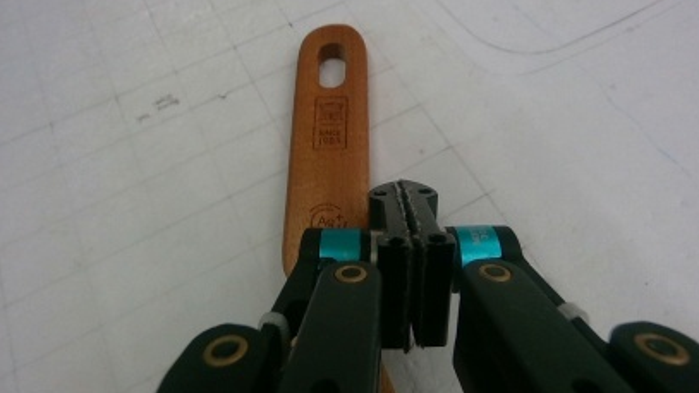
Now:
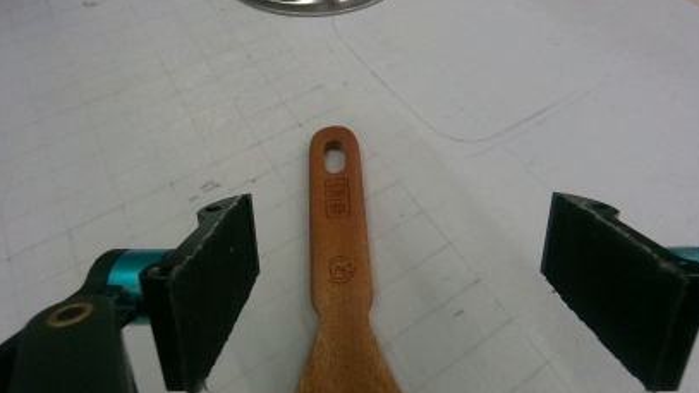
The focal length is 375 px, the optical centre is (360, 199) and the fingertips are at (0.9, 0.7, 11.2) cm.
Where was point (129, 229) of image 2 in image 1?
[57, 154]
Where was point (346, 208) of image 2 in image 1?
[341, 137]
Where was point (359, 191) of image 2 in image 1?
[363, 114]
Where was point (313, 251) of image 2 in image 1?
[291, 195]
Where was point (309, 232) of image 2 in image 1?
[289, 168]
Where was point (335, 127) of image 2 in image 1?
[336, 26]
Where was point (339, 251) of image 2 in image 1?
[326, 197]
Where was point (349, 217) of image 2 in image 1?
[345, 149]
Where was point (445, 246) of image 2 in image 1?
[479, 197]
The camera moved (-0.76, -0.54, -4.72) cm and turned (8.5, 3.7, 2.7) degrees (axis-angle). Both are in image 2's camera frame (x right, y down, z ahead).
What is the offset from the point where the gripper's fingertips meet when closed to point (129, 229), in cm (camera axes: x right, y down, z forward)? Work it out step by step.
Match in image 1: (57, 154)
Lens distortion: small
Corrected for the turn = (57, 154) rotated by (-8.5, -3.7, -2.7) degrees = (16, 225)
Parallax in x = 16 - 129 = -113 px
Pixels from centre = 16 - 360 = -344 px
Depth = (focal length * move right - pixels from centre * move ahead) / parallax = (375 * (-0.76) - (-344) * (-4.72)) / (-113) = (-285 - 1623.68) / (-113) = -1908.68 / (-113) = 16.9 cm
Right of the camera = (x - centre x) * depth / focal length = (129 - 360) * 16.9 / 375 = -10.4 cm
Down from the camera = (y - centre y) * depth / focal length = (229 - 199) * 16.9 / 375 = 1.4 cm
Offset = (right, down, depth) - fingertips = (-10.4, 1.4, 16.9) - (0.9, 0.7, 11.2) = (-11.3, 0.7, 5.7) cm
Between the fingers? no
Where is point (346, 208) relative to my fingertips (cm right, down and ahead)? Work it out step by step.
Match in image 1: (341, 137)
Lens distortion: small
Corrected for the turn = (341, 137) rotated by (-8.5, -3.7, -2.7) degrees = (315, 195)
Parallax in x = 315 - 346 = -31 px
Pixels from centre = 315 - 360 = -45 px
Depth = (focal length * move right - pixels from centre * move ahead) / parallax = (375 * (-0.76) - (-45) * (-4.72)) / (-31) = (-285 - 212.4) / (-31) = -497.4 / (-31) = 16.0 cm
Right of the camera = (x - centre x) * depth / focal length = (346 - 360) * 16.0 / 375 = -0.6 cm
Down from the camera = (y - centre y) * depth / focal length = (208 - 199) * 16.0 / 375 = 0.4 cm
Offset = (right, down, depth) - fingertips = (-0.6, 0.4, 16.0) - (0.9, 0.7, 11.2) = (-1.5, -0.3, 4.8) cm
Between the fingers? no
